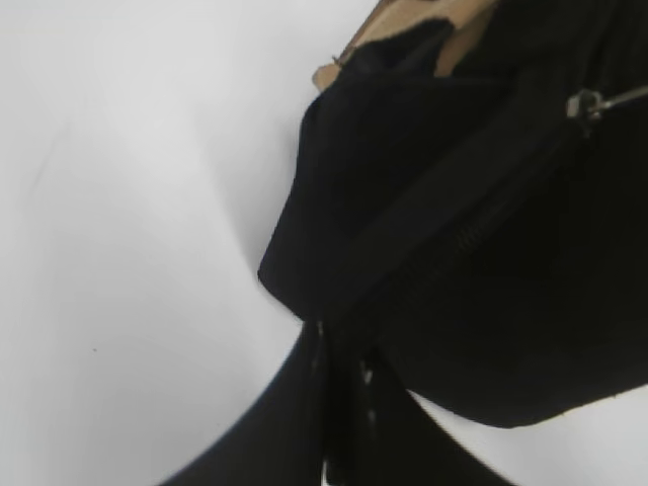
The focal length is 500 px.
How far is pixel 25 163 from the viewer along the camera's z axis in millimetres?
257

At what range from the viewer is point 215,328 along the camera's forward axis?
23.9 cm

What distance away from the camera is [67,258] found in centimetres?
24.2

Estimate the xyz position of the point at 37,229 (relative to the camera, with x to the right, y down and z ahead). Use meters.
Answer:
(-0.141, 0.000, 0.245)

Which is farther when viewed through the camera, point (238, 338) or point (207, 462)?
point (238, 338)

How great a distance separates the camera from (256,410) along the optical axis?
8.0 cm

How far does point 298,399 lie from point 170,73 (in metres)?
0.250

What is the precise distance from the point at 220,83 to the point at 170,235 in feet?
0.315

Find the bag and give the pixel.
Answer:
[455, 253]

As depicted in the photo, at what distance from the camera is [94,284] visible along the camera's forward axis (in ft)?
0.786

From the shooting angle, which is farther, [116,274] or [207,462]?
[116,274]

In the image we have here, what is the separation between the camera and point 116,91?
0.279m

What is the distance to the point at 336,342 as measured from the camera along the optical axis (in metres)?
0.105

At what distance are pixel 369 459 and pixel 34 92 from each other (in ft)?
0.931

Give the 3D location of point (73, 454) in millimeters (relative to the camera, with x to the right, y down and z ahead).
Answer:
(-107, 95, 212)

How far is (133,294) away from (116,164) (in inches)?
2.81

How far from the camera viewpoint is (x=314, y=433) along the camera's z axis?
75 millimetres
